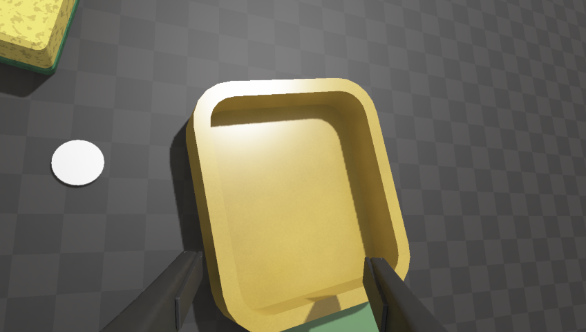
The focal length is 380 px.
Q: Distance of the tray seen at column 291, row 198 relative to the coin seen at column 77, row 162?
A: Roughly 4 inches.
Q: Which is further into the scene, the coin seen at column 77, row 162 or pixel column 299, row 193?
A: The farther one is pixel column 299, row 193.
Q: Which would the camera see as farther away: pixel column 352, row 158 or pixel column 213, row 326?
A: My answer is pixel column 352, row 158.
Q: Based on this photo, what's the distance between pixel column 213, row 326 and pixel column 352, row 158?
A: Looks like 5 inches.
